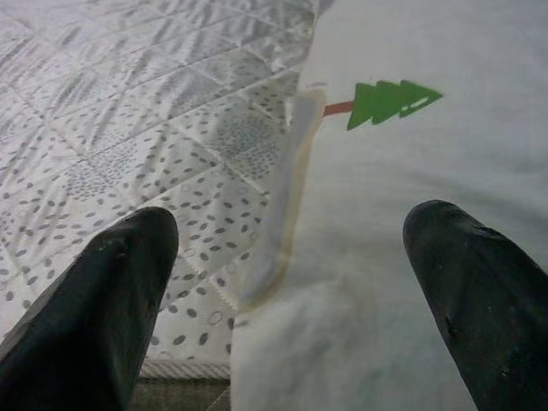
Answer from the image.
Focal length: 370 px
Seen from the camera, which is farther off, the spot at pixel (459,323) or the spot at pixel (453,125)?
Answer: spot at pixel (453,125)
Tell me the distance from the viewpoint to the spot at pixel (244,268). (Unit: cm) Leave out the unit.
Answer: 28.8
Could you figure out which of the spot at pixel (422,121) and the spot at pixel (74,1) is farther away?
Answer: spot at pixel (74,1)
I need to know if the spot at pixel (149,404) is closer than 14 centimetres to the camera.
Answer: No
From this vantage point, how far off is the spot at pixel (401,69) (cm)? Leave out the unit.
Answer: 20.8
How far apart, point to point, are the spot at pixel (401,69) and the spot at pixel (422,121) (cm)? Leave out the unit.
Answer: 4.5
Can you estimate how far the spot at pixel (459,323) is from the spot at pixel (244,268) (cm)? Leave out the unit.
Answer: 22.1
